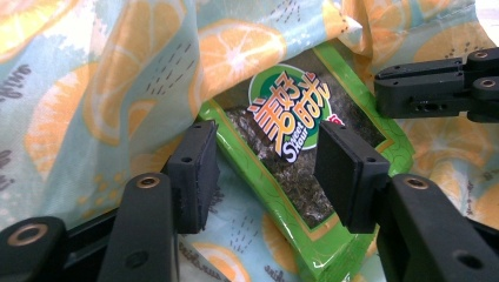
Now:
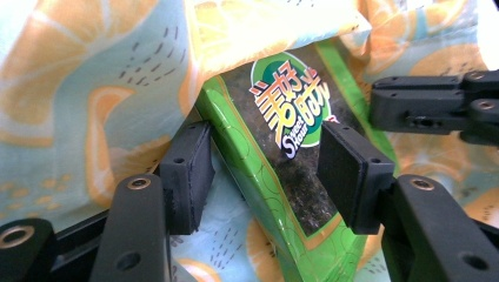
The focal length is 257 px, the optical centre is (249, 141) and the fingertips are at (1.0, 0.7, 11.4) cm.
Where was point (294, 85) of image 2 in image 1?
[292, 93]
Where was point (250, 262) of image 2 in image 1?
[267, 247]
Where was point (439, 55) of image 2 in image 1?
[440, 38]
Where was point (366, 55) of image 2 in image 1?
[367, 50]
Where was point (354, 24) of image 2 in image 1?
[343, 27]
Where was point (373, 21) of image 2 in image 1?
[370, 16]
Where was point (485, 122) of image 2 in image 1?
[488, 100]
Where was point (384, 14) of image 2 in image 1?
[379, 8]
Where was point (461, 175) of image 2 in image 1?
[483, 158]
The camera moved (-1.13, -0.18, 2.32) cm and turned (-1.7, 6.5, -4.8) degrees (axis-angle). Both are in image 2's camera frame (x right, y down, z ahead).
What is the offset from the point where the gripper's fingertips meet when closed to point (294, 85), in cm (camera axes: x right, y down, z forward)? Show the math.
In image 1: (292, 93)
Lens distortion: small
Corrected for the turn = (292, 93) rotated by (1.7, -6.5, 4.8) degrees = (267, 88)
Disparity in x = 267 - 294 = -27 px
Pixels from centre = 267 - 249 = 18 px
Depth = (focal length * move right - pixels from centre * move ahead) / disparity = (257 * (-1.13) - 18 * 2.32) / (-27) = (-290.41 - 41.76) / (-27) = -332.17 / (-27) = 12.3 cm
Right of the camera = (x - centre x) * depth / focal length = (294 - 249) * 12.3 / 257 = 2.2 cm
Down from the camera = (y - centre y) * depth / focal length = (85 - 141) * 12.3 / 257 = -2.7 cm
Offset = (right, down, depth) - fingertips = (2.2, -2.7, 12.3) - (1.0, 0.7, 11.4) = (1.2, -3.4, 0.9) cm
Is that point where the fingertips would close? no
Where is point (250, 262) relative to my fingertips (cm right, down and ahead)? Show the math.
In image 1: (267, 247)
Lens distortion: small
Corrected for the turn = (267, 247) rotated by (1.7, -6.5, 4.8) degrees = (229, 238)
Disparity in y = 238 - 262 = -24 px
Pixels from centre = 238 - 141 = 97 px
Depth = (focal length * move down - pixels from centre * move ahead) / disparity = (257 * (-0.18) - 97 * 2.32) / (-24) = (-46.26 - 225.04) / (-24) = -271.3 / (-24) = 11.3 cm
Right of the camera = (x - centre x) * depth / focal length = (250 - 249) * 11.3 / 257 = 0.0 cm
Down from the camera = (y - centre y) * depth / focal length = (262 - 141) * 11.3 / 257 = 5.3 cm
Offset = (right, down, depth) - fingertips = (0.0, 5.3, 11.3) - (1.0, 0.7, 11.4) = (-1.0, 4.6, -0.1) cm
Is that point where the fingertips would close? no
